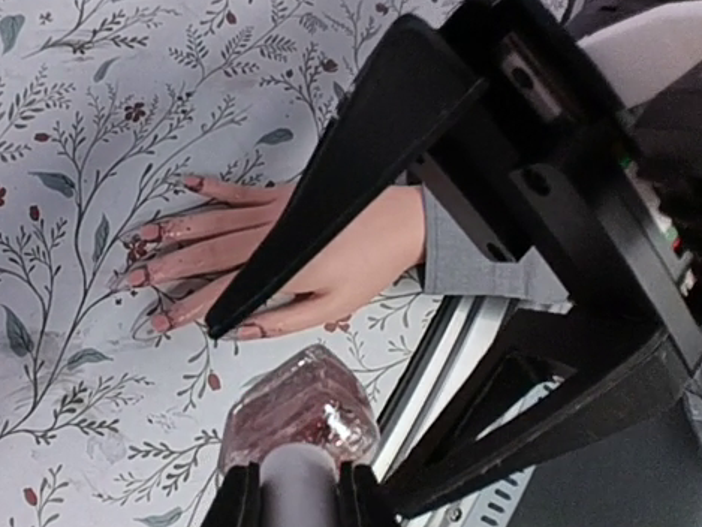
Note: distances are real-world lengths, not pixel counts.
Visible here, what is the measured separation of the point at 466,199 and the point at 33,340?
245mm

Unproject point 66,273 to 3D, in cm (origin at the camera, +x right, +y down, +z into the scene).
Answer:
(-16.3, 0.8, 26.3)

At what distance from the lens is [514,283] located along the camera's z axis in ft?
1.079

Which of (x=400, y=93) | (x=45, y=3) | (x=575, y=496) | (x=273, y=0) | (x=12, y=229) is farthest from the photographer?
(x=575, y=496)

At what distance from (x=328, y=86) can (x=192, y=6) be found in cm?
11.5

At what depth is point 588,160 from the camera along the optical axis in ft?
0.331

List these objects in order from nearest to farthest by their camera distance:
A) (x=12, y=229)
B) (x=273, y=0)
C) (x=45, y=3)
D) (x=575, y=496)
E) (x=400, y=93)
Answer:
(x=400, y=93), (x=12, y=229), (x=45, y=3), (x=273, y=0), (x=575, y=496)

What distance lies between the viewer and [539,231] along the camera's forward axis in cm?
13.9

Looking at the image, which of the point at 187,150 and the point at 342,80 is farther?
the point at 342,80

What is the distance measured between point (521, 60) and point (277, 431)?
3.84 inches

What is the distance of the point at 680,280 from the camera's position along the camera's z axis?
111 millimetres

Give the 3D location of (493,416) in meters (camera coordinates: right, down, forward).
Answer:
(0.043, 0.046, 0.147)

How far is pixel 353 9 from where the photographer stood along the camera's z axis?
0.369 meters

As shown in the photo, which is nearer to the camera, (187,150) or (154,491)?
(154,491)

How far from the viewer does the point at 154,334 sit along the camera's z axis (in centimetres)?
27.4

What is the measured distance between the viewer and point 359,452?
106 millimetres

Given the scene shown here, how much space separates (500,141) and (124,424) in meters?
0.249

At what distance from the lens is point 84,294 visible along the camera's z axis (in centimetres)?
26.5

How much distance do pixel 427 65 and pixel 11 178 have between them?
272 mm

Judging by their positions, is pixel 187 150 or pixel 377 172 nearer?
pixel 377 172

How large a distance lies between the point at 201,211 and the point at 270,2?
17.3 cm

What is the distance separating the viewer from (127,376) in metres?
0.267

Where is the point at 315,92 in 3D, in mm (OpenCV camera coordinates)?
(-24, -120, 343)
